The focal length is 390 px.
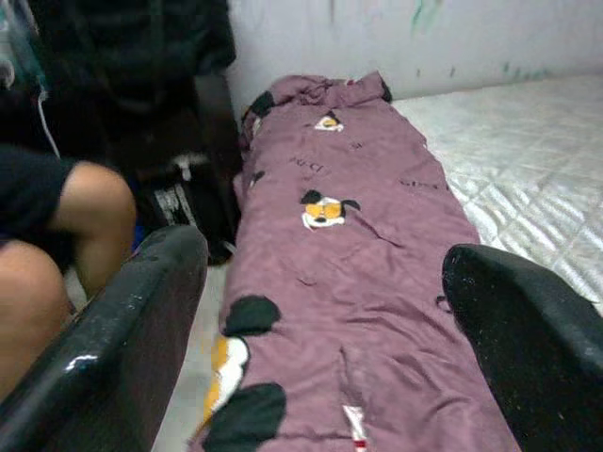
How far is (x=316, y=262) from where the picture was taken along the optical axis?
612 mm

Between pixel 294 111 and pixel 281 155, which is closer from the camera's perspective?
pixel 281 155

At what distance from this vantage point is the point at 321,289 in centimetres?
55.7

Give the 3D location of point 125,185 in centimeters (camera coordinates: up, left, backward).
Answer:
(8.0, 36.1, -77.3)

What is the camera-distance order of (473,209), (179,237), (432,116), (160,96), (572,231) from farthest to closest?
(432,116) → (160,96) → (473,209) → (572,231) → (179,237)

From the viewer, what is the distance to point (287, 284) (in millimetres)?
581

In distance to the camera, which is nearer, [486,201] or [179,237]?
[179,237]

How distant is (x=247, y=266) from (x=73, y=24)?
27.84 inches

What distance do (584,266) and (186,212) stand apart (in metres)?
0.993

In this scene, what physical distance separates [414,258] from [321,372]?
241 millimetres

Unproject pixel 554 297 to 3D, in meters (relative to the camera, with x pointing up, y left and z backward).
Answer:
(-0.012, -0.043, -0.065)

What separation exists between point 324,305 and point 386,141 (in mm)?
558

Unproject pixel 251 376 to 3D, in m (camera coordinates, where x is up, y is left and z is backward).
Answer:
(-0.177, 0.062, -0.446)

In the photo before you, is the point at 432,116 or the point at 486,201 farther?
the point at 432,116

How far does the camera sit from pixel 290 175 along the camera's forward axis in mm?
880

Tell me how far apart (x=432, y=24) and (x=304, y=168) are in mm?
739

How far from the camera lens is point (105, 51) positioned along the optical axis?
887mm

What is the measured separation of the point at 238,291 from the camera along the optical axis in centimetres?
59.5

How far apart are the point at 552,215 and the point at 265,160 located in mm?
639

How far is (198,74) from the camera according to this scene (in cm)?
94.0

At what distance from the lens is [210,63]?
3.084ft

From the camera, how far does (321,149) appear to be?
3.161 feet

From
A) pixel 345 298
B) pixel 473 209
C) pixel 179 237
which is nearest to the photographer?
pixel 179 237
